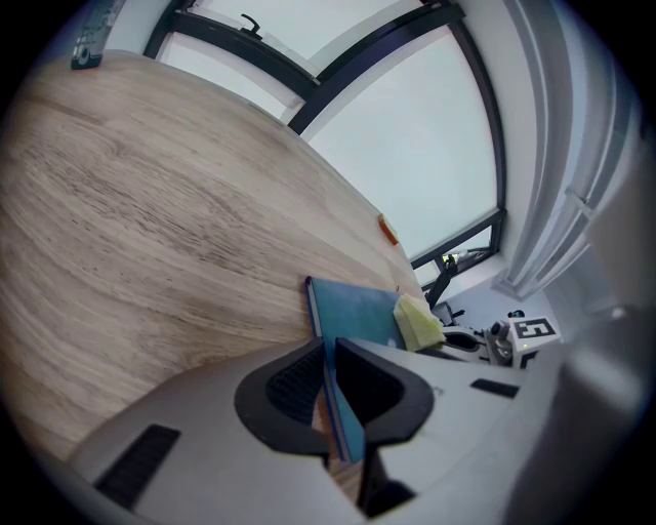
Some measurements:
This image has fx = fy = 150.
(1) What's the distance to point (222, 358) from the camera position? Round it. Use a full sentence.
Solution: Point (222, 358) appears at a camera distance of 6 centimetres.
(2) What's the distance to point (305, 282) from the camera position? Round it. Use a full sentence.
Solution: Point (305, 282) appears at a camera distance of 13 centimetres.
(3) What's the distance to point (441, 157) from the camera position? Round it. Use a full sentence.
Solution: Point (441, 157) appears at a camera distance of 76 centimetres.
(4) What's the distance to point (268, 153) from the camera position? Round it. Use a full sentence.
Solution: Point (268, 153) appears at a camera distance of 20 centimetres.
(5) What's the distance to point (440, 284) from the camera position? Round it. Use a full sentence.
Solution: Point (440, 284) appears at a camera distance of 133 centimetres.
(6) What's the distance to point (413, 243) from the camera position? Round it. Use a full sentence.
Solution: Point (413, 243) appears at a camera distance of 142 centimetres.
